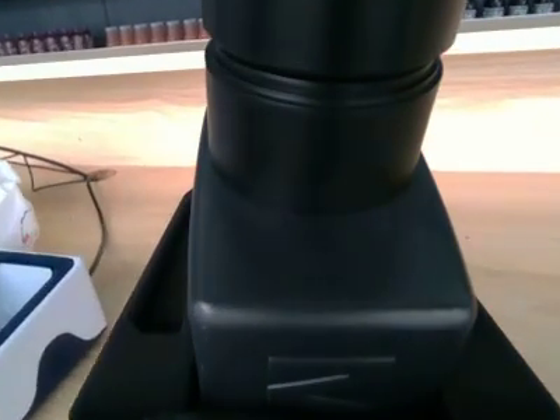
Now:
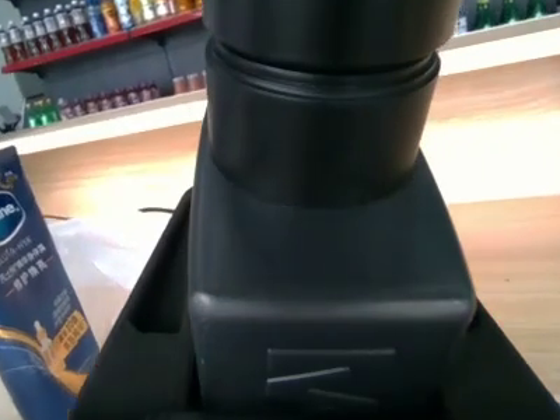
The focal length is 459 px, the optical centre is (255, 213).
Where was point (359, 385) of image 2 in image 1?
on the gripper
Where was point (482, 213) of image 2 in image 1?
hidden
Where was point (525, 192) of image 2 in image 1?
hidden
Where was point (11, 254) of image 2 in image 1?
out of view
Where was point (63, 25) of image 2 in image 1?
out of view
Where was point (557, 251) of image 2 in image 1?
hidden
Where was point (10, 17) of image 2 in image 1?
out of view
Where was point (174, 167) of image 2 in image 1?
[21, 115]
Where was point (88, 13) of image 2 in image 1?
out of view
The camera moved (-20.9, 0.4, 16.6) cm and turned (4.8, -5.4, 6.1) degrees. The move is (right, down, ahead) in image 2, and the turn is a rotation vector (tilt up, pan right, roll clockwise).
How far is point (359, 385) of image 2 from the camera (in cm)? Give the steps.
Match in image 1: it moves with the camera, so can't triangulate
Estimated depth ≈ 6.8 cm
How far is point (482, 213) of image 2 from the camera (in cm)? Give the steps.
Match in image 1: hidden, so can't triangulate
Estimated depth ≈ 48.0 cm
